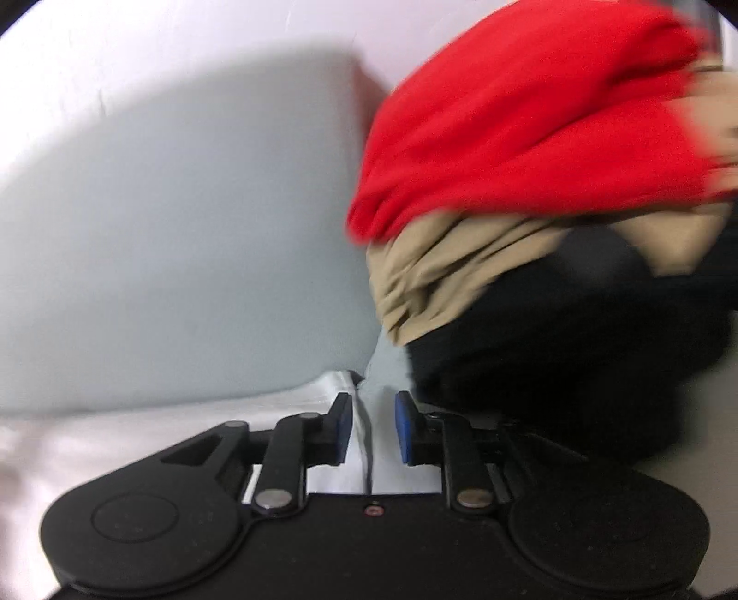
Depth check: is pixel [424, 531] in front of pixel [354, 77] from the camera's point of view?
yep

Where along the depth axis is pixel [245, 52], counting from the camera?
0.229 m

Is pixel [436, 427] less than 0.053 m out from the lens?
nope

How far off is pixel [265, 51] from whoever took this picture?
0.231 m

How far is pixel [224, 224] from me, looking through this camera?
0.271 m

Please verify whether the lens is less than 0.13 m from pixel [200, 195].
nope

